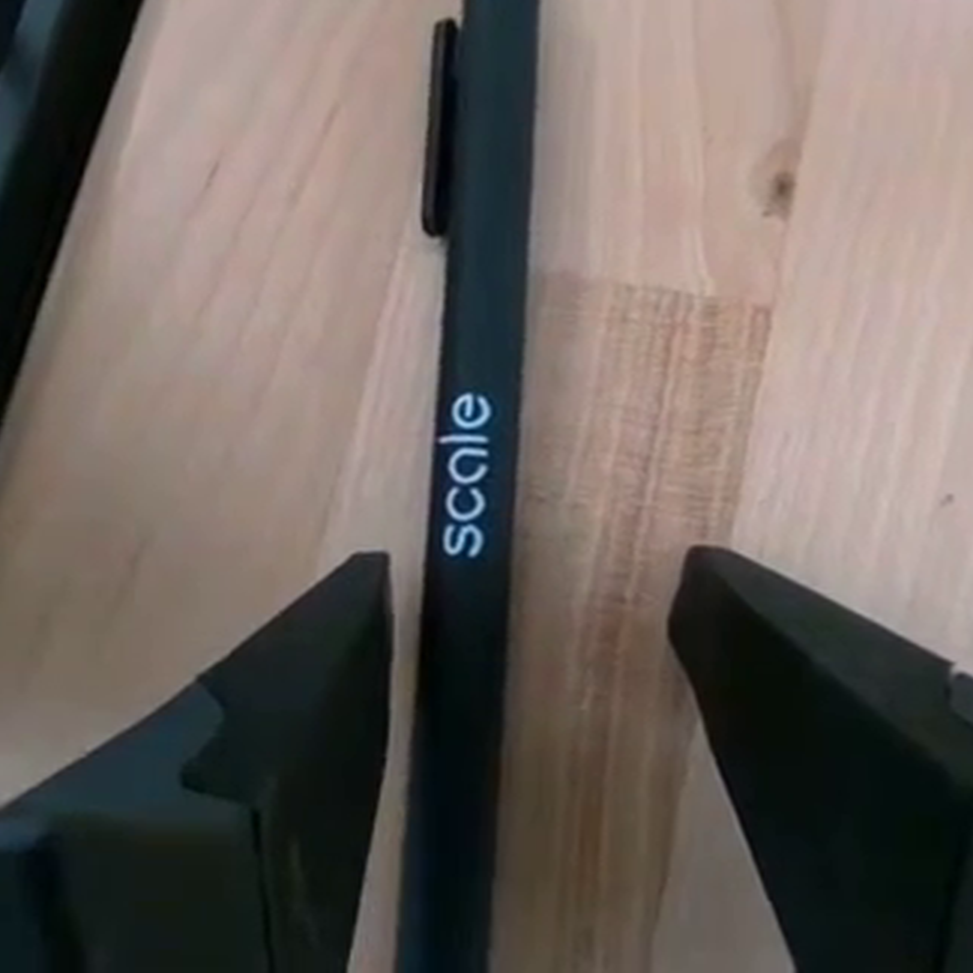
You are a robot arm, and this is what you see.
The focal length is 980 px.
Centering the claw on the black pen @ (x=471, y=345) means moving it 0.4 inches left and 1.1 inches up.
In the end effector's own frame, reaching the black frame rail takes a move of 2.5 inches left, 2.0 inches up and 1.0 inches forward.
The black pen sits 4.0 inches from the camera.
